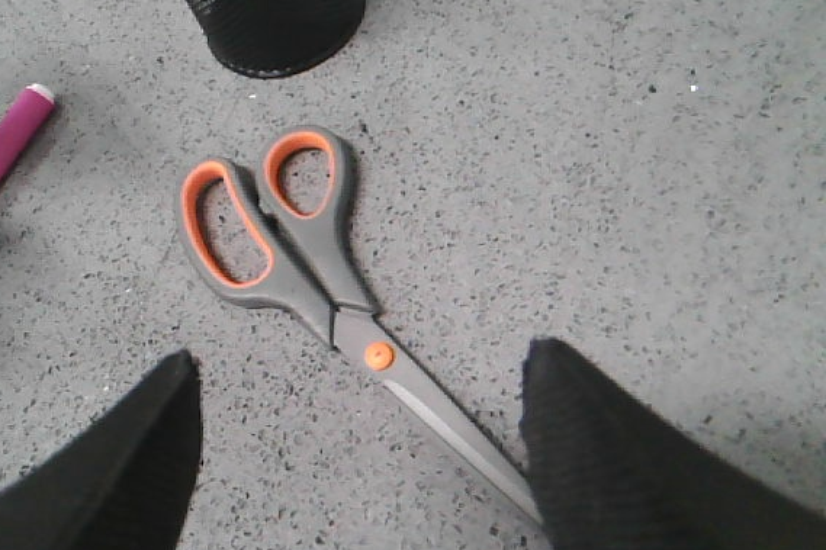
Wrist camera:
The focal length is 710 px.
Q: how far do I still have to push forward to be even with the scissors
A: 15 cm
Q: Which way must you shift to be aligned with the scissors: left or right?
A: Left
